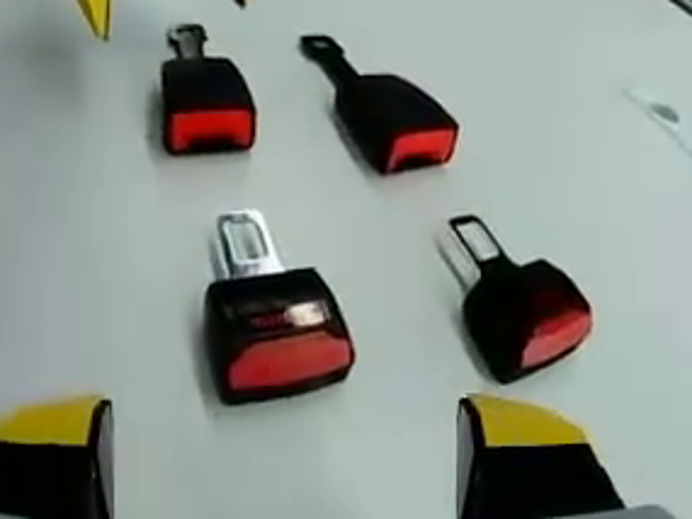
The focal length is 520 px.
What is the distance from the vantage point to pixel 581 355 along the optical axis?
0.247 metres

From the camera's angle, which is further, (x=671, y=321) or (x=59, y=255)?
(x=671, y=321)

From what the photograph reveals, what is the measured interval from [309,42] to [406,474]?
1.051 ft

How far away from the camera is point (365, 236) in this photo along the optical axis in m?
0.267

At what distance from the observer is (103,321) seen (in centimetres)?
19.9

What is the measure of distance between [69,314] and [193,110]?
0.412 ft

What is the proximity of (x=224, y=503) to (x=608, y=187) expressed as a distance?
0.338 meters

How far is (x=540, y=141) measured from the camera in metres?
0.372

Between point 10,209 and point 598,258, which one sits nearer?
point 10,209

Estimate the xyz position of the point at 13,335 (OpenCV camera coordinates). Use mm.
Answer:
(-136, 36, 182)

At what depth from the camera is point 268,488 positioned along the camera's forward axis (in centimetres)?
17.4

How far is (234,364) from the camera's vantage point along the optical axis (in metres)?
0.179

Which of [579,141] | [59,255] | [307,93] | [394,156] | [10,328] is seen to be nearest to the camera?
[10,328]

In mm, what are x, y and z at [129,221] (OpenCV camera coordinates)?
(-105, -17, 237)

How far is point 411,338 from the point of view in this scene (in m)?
0.232

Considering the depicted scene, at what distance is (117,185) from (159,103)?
0.082 m

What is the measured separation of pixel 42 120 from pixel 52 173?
54 millimetres

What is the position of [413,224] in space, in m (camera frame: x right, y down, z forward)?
(0.037, -0.019, 0.282)

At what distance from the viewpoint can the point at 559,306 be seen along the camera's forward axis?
220 millimetres

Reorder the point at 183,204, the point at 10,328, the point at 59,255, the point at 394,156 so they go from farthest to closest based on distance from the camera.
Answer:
the point at 394,156, the point at 183,204, the point at 59,255, the point at 10,328

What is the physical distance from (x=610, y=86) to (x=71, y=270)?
0.533 meters

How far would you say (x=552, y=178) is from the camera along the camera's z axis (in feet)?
1.135

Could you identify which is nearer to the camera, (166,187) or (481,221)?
(166,187)
